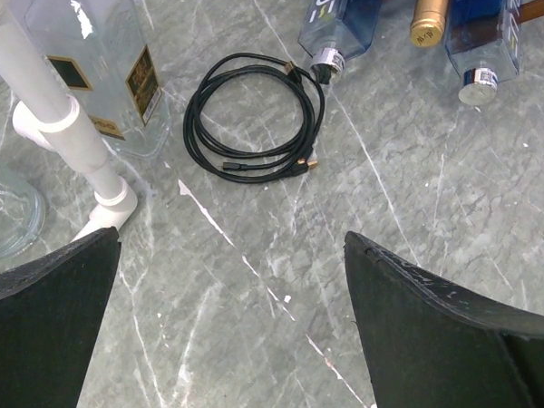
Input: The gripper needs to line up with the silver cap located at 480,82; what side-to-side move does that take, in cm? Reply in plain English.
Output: Measured sideways from the fingers, the position of the silver cap located at 480,82 is 23.6 cm to the right.
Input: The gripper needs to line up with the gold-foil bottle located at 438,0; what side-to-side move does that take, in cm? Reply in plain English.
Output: Measured sideways from the fingers, the position of the gold-foil bottle located at 438,0 is 17.6 cm to the right.
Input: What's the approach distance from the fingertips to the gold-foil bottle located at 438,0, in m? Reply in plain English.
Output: The forward offset of the gold-foil bottle located at 438,0 from the gripper's fingertips along the gripper's pointing direction is 0.276 m.
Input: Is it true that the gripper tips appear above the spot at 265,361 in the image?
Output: Yes.
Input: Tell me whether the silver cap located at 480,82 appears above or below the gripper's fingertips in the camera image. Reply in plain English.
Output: In the camera image, the silver cap located at 480,82 is above the gripper's fingertips.
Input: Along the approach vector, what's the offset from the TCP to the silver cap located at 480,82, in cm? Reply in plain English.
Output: The along-axis distance from the fingertips to the silver cap located at 480,82 works out to 25.1 cm.
